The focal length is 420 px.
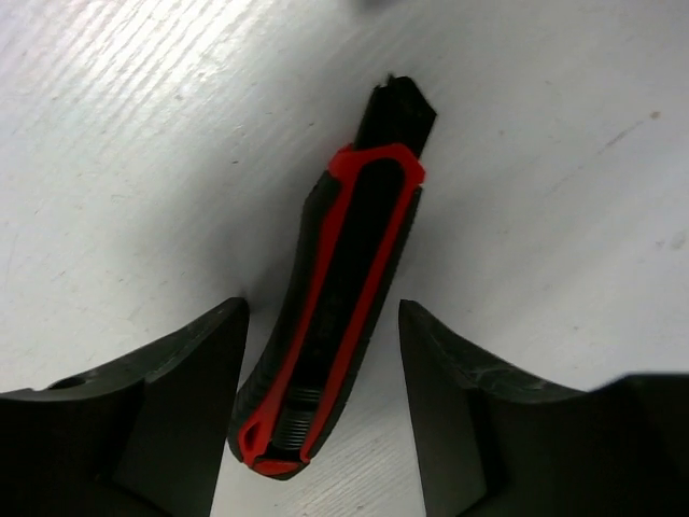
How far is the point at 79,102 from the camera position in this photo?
11.5 centimetres

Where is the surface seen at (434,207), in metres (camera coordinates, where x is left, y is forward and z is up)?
(-0.033, 0.143, 0.019)

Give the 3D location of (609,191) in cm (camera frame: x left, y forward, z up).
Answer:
(-9.7, 14.8, 2.5)

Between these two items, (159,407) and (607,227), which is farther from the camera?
(607,227)

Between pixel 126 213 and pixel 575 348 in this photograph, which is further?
pixel 575 348

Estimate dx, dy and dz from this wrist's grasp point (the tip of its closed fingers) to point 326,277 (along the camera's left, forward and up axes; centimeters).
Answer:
(-0.2, -2.0, 1.2)

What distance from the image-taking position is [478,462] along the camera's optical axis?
0.063 metres

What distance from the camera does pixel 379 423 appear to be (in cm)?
19.0

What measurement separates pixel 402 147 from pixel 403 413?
0.405 ft

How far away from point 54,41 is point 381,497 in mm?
230

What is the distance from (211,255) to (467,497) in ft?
0.339

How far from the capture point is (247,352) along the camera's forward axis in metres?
0.162

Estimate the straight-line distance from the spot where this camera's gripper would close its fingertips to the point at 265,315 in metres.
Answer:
0.022

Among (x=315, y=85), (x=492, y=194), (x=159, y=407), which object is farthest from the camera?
(x=492, y=194)

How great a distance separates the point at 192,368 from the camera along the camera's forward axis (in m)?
0.095

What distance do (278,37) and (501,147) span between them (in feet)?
0.249

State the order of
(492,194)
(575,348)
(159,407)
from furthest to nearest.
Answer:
(575,348), (492,194), (159,407)

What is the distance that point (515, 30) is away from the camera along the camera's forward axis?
0.120 meters

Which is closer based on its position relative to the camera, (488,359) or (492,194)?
(488,359)

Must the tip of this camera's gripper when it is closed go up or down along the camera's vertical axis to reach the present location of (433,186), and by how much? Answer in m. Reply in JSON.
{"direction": "up", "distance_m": 0.042}

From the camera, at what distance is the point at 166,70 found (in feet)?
0.374

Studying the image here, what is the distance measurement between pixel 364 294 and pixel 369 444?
0.097m

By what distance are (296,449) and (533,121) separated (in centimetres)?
14.4

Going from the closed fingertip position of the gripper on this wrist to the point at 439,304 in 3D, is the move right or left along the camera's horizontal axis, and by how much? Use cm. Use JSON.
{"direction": "right", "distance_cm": 4.5}

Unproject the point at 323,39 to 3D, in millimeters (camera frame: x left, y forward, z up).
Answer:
(4, 115, 61)

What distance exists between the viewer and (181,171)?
0.127 metres

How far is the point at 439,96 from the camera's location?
126 millimetres
